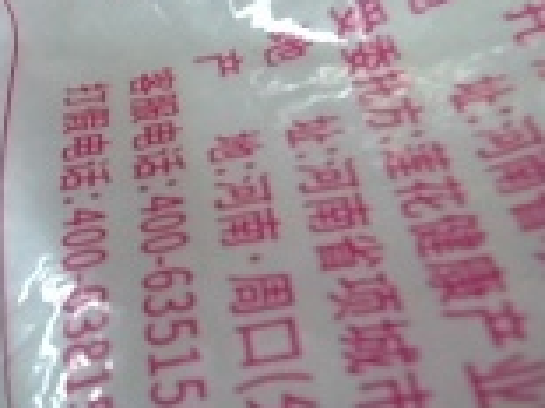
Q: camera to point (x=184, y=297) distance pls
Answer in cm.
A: 7 centimetres
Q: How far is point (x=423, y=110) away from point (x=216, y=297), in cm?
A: 3 centimetres
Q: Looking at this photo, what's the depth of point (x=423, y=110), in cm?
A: 9 centimetres
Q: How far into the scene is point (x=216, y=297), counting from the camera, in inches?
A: 3 inches
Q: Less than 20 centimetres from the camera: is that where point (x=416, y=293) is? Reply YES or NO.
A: YES
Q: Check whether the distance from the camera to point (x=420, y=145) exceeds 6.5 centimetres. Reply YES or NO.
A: YES
